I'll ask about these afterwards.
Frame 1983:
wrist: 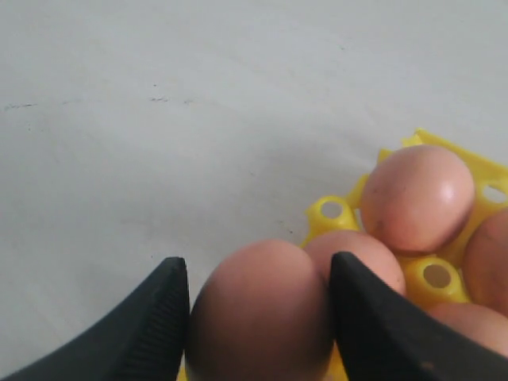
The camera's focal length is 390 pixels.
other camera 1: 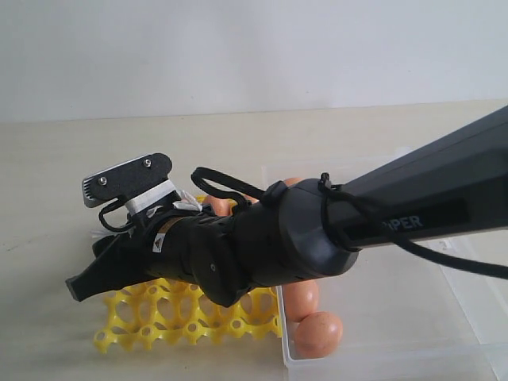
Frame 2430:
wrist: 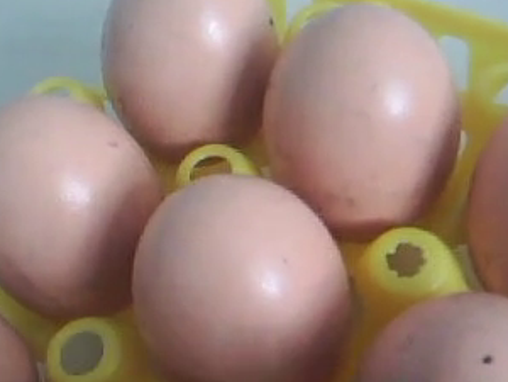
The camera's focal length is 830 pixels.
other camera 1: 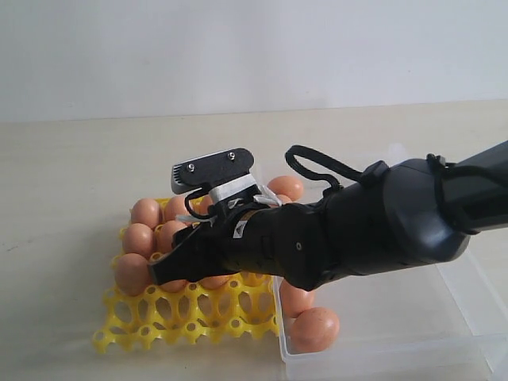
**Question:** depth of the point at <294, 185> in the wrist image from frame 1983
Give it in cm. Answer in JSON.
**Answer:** {"estimate_cm": 24.4}

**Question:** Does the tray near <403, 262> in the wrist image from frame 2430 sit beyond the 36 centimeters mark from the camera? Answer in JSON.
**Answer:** {"estimate": false}

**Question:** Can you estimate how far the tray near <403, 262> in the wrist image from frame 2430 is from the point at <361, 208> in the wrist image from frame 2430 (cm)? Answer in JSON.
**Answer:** {"estimate_cm": 1.4}

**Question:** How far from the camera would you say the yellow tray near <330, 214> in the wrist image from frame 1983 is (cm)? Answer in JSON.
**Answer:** {"estimate_cm": 17.5}

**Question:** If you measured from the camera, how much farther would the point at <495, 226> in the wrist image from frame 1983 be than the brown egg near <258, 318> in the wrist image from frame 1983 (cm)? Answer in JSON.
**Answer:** {"estimate_cm": 4.1}

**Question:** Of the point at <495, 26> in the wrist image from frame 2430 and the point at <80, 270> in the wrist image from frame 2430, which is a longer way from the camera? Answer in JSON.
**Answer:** {"estimate": "point at <495, 26> in the wrist image from frame 2430"}

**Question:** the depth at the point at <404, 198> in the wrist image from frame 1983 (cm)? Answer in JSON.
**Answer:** {"estimate_cm": 14.9}

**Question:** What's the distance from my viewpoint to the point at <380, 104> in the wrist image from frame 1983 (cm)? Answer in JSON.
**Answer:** {"estimate_cm": 27.1}

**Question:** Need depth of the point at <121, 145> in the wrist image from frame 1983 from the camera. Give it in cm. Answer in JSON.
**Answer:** {"estimate_cm": 28.5}

